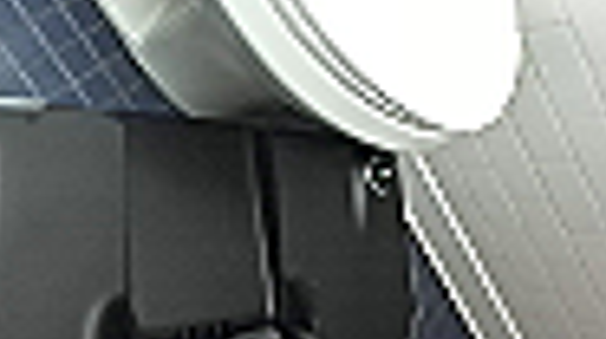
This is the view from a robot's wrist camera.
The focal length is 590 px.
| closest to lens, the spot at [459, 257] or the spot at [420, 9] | spot at [420, 9] |
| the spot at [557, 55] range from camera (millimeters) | 817 |
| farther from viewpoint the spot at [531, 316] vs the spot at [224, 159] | spot at [531, 316] |
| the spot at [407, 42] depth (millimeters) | 607 |
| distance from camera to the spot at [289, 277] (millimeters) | 713 |
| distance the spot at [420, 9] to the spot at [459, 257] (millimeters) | 749 |
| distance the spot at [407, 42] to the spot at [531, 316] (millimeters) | 846 |
